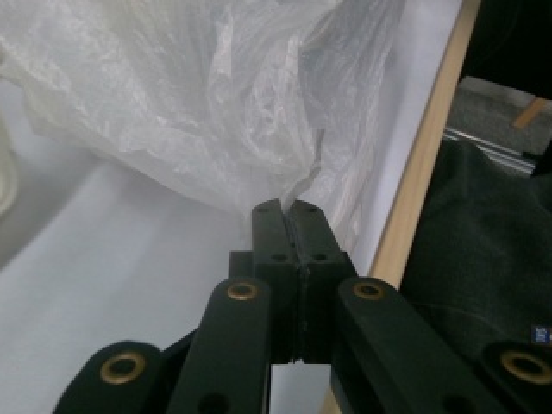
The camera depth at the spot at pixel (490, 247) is 28.3 cm.
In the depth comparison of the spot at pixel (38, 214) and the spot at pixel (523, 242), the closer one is the spot at pixel (38, 214).
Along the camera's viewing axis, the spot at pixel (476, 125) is 143.1 cm out.
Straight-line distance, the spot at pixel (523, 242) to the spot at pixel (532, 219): 2.5 cm.
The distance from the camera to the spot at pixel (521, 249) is 28.1 cm.
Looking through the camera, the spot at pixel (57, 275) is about 15.7 cm away.
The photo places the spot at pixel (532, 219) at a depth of 29.7 cm.
